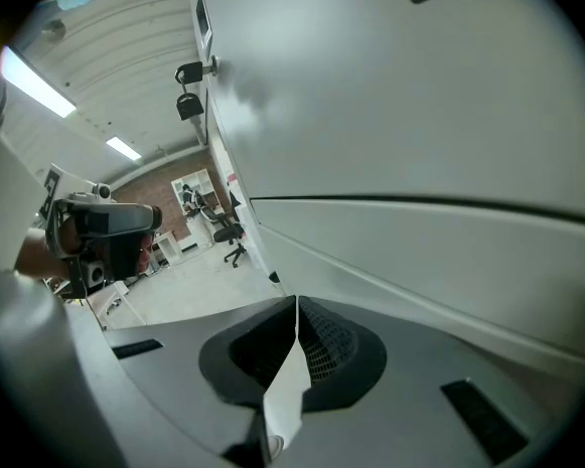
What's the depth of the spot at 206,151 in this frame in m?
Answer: 3.67
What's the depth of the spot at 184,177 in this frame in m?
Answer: 3.59
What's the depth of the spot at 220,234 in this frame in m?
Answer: 2.16
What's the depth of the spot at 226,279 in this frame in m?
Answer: 1.97
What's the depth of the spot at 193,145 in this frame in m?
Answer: 3.46
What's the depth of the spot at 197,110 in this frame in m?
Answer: 0.10
